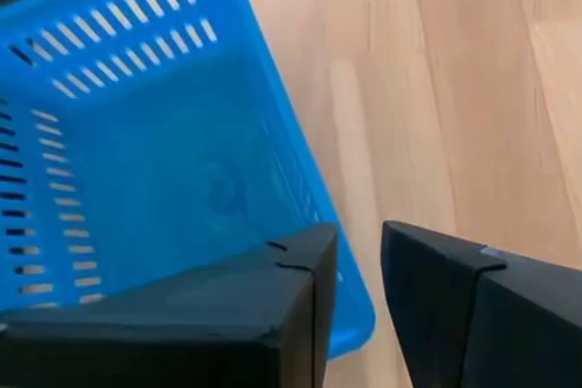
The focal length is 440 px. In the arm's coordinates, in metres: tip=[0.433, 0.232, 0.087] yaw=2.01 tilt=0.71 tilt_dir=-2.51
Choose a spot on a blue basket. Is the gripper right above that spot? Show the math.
Blue basket: pixel (134, 168)
Where the gripper would land: (379, 278)
Error right in the image ≈ -0.125 m
Error up in the image ≈ 0.059 m
Image right, in the arm's axes = (cos(yaw), sin(yaw)) = (cos(2.01), sin(2.01)) = (-0.425, 0.905)
Image up, in the arm's axes = (-sin(yaw), cos(yaw)) = (-0.905, -0.425)
Move = error right * image right + error up * image up = -0.125 * (-0.425, 0.905) + 0.059 * (-0.905, -0.425) = (0.000, -0.138) m
Target = tip + move = (0.433, 0.232) + (0.000, -0.138) = (0.433, 0.094) m
Length of the move = sqrt(0.000^2 + (-0.138)^2) = 0.138 m
Lined up (within 0.02 m)? 0.138 >= 0.02, so no
